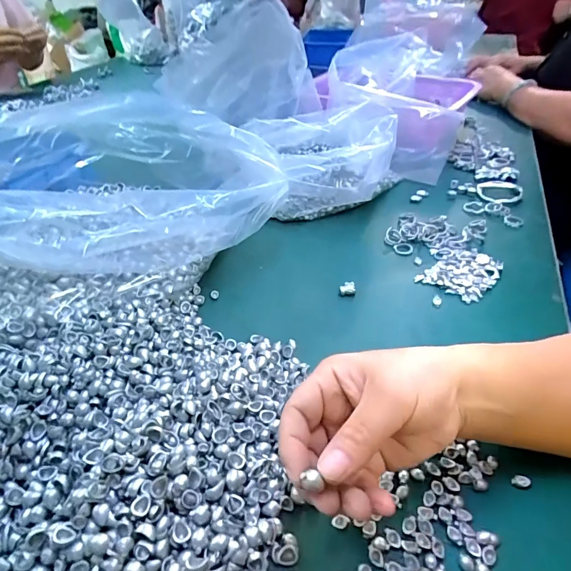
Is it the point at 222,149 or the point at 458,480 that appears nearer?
the point at 458,480

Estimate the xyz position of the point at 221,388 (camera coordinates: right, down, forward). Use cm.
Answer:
(-4.9, 7.8, 31.9)

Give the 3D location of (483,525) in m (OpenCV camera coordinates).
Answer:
(0.122, 0.148, 0.257)

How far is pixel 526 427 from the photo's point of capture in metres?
0.254

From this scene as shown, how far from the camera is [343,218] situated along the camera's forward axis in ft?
1.825

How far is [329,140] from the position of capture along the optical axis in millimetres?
595

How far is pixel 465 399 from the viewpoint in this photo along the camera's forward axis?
0.246 metres

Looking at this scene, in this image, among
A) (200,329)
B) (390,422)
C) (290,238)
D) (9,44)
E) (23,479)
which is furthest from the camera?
(9,44)

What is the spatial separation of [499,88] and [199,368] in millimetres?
800

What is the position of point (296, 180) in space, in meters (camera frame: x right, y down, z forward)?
(0.014, -0.130, 0.515)

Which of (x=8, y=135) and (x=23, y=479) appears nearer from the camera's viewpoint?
(x=23, y=479)

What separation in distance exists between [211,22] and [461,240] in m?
0.973

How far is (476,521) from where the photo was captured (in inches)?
10.19

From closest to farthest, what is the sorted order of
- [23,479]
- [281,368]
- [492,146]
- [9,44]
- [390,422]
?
1. [390,422]
2. [23,479]
3. [281,368]
4. [492,146]
5. [9,44]

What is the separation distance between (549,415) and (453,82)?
0.679m

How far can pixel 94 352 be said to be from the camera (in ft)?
1.059

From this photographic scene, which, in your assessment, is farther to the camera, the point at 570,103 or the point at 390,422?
the point at 570,103

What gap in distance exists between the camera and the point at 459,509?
10.31 inches

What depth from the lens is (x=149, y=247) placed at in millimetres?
407

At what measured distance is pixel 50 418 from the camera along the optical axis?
29.3cm

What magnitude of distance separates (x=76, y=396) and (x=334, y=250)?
1.045 ft

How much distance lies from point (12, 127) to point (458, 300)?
17.35 inches

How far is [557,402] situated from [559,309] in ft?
0.670
